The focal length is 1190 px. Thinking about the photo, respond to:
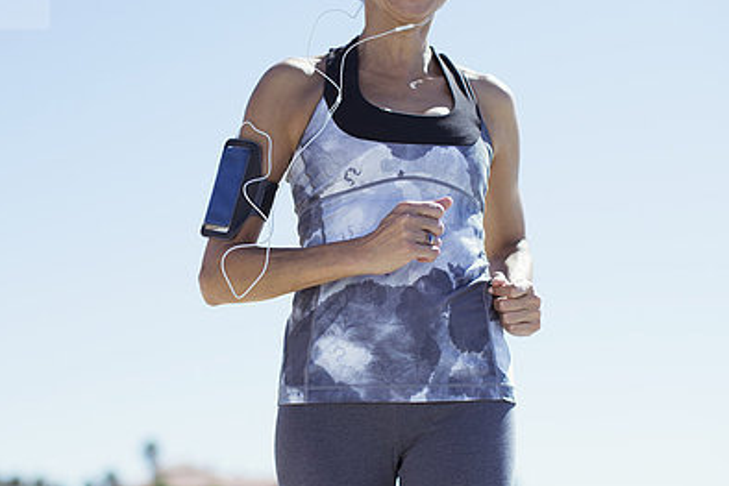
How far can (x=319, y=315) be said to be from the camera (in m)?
1.99

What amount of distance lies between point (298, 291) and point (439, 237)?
0.91 feet

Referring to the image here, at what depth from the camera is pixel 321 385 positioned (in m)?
1.92

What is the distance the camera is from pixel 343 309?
77.3 inches

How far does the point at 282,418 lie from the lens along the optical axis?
6.49ft

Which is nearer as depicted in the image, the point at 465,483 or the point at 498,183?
the point at 465,483

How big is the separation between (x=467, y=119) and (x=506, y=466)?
636 mm

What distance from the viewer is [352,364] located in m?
1.91

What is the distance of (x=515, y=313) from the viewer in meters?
1.99

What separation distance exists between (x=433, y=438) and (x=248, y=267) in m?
0.43

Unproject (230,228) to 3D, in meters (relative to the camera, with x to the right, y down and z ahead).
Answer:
(-0.23, -0.03, 2.00)

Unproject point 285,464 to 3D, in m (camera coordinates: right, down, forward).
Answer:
(-0.13, 0.36, 1.94)

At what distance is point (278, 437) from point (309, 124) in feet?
1.81

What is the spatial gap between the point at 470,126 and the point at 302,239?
14.4 inches

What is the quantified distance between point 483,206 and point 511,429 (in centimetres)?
44

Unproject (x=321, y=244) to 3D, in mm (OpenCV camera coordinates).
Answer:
(-74, 3, 2011)

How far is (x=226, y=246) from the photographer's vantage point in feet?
6.75

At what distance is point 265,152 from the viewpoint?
2.10 m

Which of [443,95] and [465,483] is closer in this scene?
[465,483]

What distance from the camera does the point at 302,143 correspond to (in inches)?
82.8

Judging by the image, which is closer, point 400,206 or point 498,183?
point 400,206
